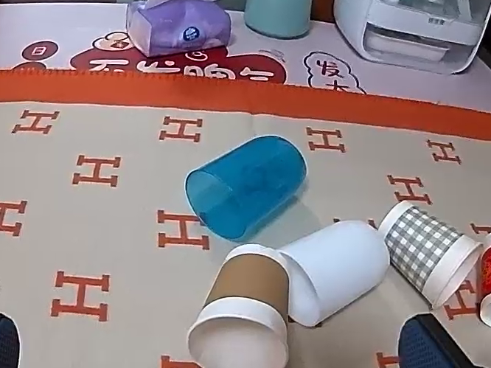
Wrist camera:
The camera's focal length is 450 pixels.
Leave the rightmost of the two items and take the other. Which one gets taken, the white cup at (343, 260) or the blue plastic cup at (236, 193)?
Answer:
The blue plastic cup
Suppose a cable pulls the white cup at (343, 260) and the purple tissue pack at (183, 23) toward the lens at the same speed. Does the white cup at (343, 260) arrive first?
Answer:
Yes
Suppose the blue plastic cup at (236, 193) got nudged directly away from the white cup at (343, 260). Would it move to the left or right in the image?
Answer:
Left
